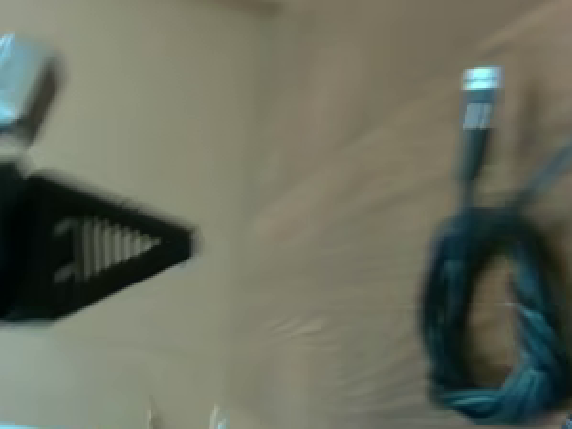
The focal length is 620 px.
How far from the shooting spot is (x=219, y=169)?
3.439ft

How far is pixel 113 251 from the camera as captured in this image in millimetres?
283

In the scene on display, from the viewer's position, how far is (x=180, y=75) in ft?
3.465

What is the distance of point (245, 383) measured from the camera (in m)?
0.846

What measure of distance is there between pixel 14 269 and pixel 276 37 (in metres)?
0.889

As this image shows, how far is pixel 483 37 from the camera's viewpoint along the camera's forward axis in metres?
0.390

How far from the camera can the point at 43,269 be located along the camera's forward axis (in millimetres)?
263

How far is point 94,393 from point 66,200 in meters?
0.745

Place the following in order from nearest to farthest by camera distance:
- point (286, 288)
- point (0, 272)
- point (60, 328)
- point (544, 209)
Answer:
point (0, 272) → point (544, 209) → point (286, 288) → point (60, 328)

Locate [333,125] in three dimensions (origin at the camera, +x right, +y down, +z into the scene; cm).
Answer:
(4.9, -9.3, 65.7)

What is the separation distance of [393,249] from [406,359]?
8.6 centimetres

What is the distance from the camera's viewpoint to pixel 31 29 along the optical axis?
98.4cm

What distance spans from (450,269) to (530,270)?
0.066 metres

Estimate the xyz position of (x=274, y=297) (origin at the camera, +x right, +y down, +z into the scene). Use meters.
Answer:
(-0.015, 0.104, 0.775)

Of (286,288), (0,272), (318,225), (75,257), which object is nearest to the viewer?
(0,272)

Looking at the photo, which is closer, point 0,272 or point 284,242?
point 0,272

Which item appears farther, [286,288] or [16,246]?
[286,288]

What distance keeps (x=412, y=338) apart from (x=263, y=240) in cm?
49.8

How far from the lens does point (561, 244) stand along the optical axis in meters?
0.288

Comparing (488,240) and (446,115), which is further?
(446,115)

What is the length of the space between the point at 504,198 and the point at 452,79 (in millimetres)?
116

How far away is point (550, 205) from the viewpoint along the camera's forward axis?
0.302 meters

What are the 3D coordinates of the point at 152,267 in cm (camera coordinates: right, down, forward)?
(-6.3, 2.5, 29.0)
